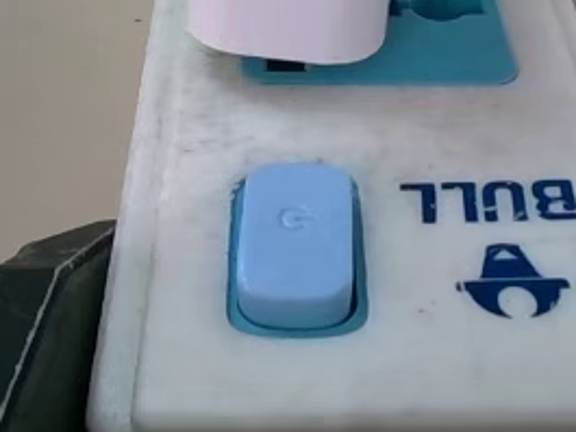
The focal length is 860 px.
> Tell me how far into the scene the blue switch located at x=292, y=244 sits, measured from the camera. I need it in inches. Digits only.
3.2
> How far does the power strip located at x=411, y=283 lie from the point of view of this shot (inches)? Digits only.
3.2
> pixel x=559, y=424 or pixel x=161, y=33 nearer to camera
pixel x=559, y=424
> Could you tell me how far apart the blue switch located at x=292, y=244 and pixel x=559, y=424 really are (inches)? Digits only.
1.1
